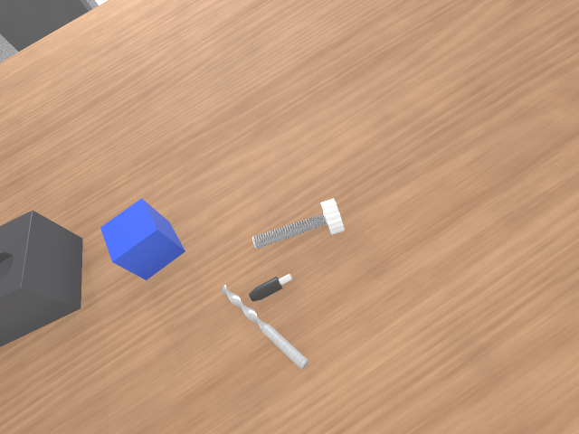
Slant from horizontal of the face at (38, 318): 90°
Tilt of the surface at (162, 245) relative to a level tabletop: 90°
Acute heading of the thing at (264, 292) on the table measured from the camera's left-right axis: 24°
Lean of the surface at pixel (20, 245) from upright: 90°
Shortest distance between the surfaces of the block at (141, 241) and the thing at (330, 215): 3.0 inches
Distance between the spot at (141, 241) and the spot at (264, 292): 4.5 inches
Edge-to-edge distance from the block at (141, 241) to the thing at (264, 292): 3.4 inches
